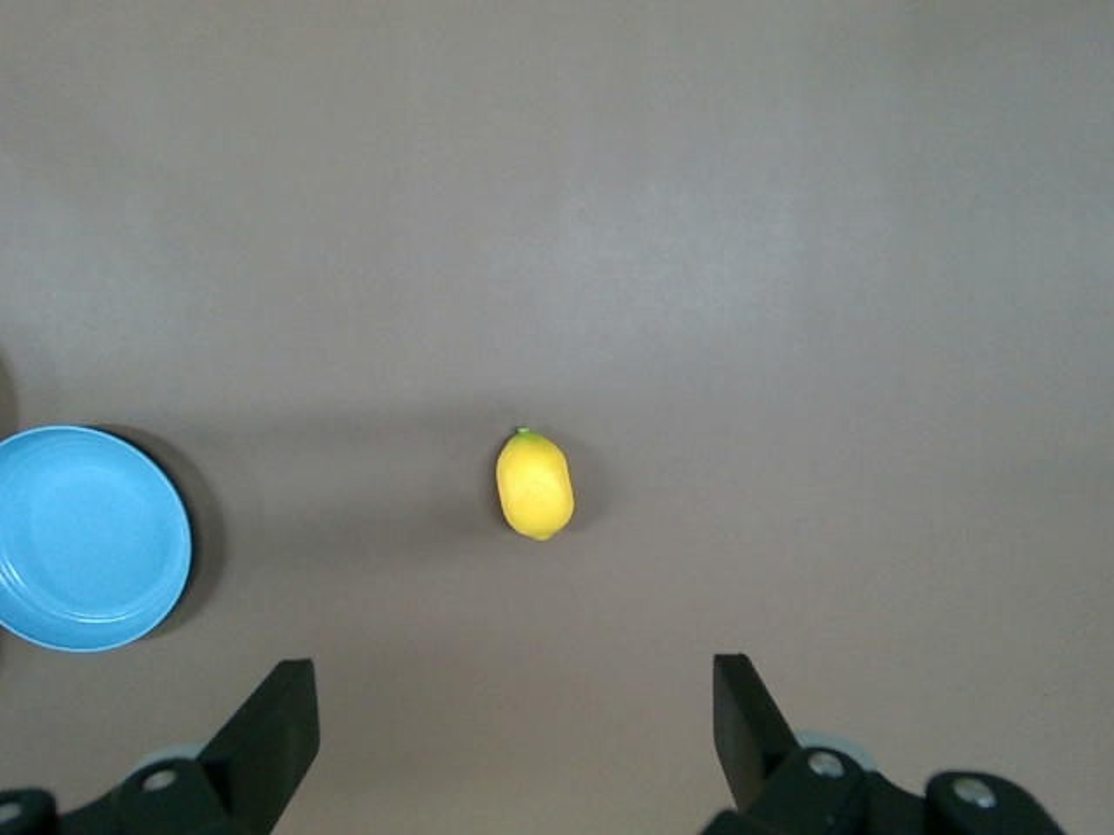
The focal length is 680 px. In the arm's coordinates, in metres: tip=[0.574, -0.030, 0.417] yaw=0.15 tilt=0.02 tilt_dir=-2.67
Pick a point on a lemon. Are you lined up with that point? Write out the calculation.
Lemon: pixel (531, 468)
Spot straight below the gripper: (551, 430)
Error right in the picture ≈ -0.015 m
Error up in the picture ≈ -0.023 m
Picture right, in the arm's axes = (cos(yaw), sin(yaw)) = (cos(0.15), sin(0.15)) = (0.989, 0.149)
Picture up, in the arm's axes = (-sin(yaw), cos(yaw)) = (-0.149, 0.989)
Move = error right × picture right + error up × picture up = -0.015 × (0.989, 0.149) + (-0.023) × (-0.149, 0.989) = (-0.011, -0.025) m
Goal = tip + move = (0.574, -0.030) + (-0.011, -0.025) = (0.563, -0.055) m
Distance to move = √((-0.011)² + (-0.025)²) = 0.027 m
Lined up (within 0.02 m)? 0.027 ≥ 0.02, so no
